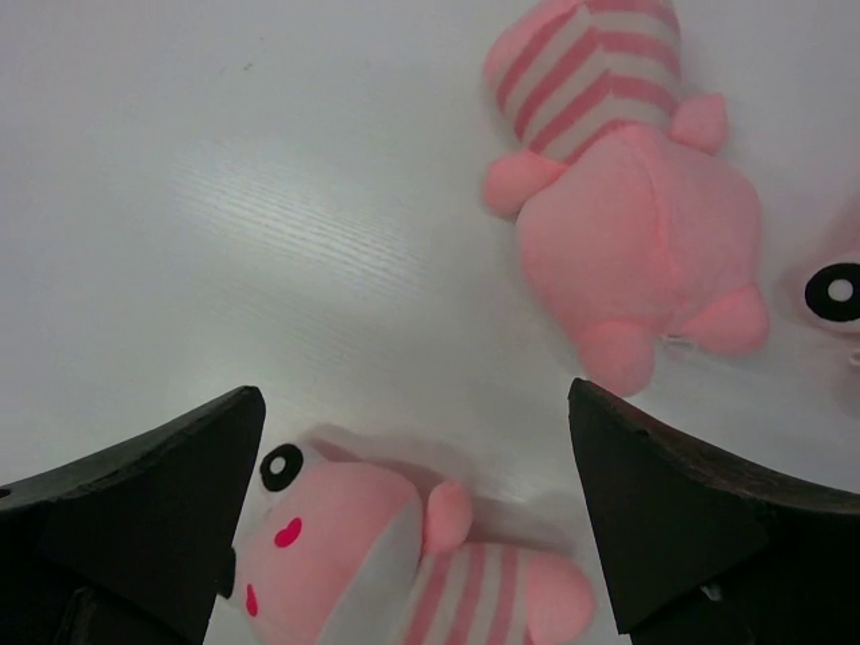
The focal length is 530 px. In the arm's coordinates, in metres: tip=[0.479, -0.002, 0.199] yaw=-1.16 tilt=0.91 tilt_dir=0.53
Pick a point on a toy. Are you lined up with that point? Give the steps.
Toy: pixel (640, 227)
Going straight down, the gripper lands at: (468, 365)
Offset right in the image ≈ 0.080 m
Offset up in the image ≈ 0.062 m
Image right, in the arm's axes = (cos(yaw), sin(yaw)) = (cos(-1.16), sin(-1.16)) = (0.399, -0.917)
Image up, in the arm's axes = (-sin(yaw), cos(yaw)) = (0.917, 0.399)
Move = offset right × image right + offset up × image up = 0.080 × (0.399, -0.917) + 0.062 × (0.917, 0.399) = (0.089, -0.049) m
New position = tip + move = (0.479, -0.002) + (0.089, -0.049) = (0.568, -0.051) m
Length of the move = √(0.089² + (-0.049)²) = 0.102 m
Lined up (within 0.02 m)? 0.102 ≥ 0.02, so no
